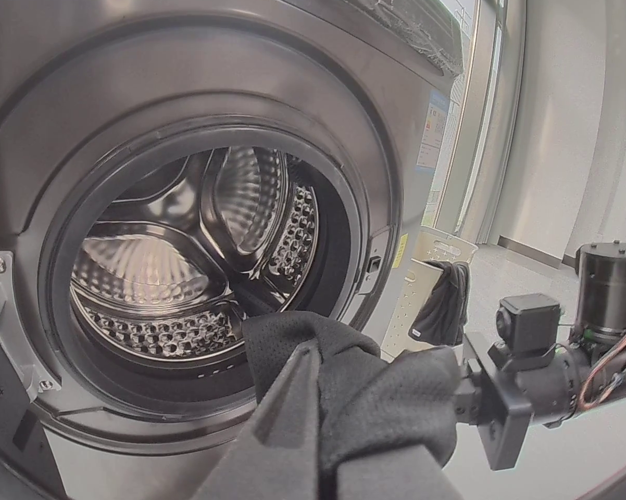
Let me know the depth of pixel <159, 218>. Tell me briefly.
=> 0.442 meters.
Please give distance of pixel <159, 218> from pixel <133, 136>. Tell me briefly.
=> It comes to 0.341 meters.
Find the depth of pixel <514, 77>. Tell me briefly.
=> Looks like 1.469 meters.
How far apart, point to point, are pixel <550, 119> and pixel <346, 312>? Tell me briefly.
=> The distance is about 2.323 meters.
How far is pixel <514, 77> from pixel <128, 150>? Tell me briefly.
=> About 2.442 meters, straight-line.
